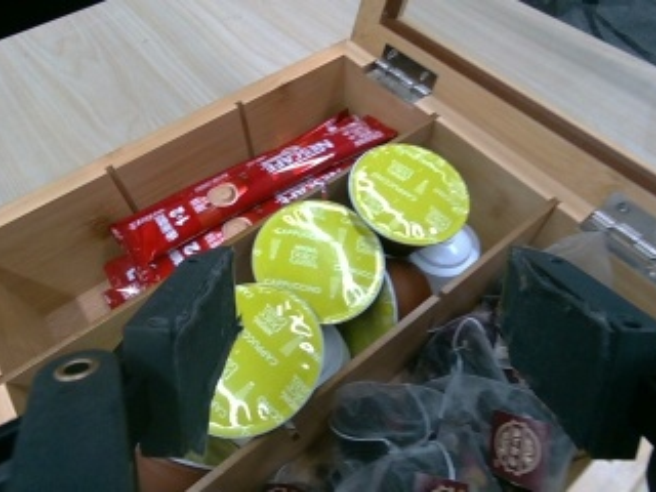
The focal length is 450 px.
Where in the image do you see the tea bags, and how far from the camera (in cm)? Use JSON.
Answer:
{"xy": [439, 421], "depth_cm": 15.8}

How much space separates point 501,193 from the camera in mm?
206

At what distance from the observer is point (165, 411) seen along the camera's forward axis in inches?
2.68

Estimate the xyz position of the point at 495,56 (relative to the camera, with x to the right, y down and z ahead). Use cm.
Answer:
(13.8, -15.7, 36.7)

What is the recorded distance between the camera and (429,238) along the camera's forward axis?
182 millimetres

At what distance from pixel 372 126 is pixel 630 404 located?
8.08 inches

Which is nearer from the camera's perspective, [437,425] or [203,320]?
[203,320]

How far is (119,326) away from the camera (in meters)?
0.165

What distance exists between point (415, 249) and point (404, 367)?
0.057m

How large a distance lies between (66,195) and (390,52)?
176 mm

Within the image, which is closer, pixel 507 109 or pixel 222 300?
pixel 222 300

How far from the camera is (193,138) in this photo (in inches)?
8.60

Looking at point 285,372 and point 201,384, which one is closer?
point 201,384

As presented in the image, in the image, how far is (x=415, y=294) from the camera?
18.9cm

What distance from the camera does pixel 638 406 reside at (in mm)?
66

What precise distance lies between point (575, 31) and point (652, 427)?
0.421m

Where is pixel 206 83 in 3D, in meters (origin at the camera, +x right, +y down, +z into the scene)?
(-0.097, -0.130, 0.354)

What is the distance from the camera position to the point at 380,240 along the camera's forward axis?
0.189 meters
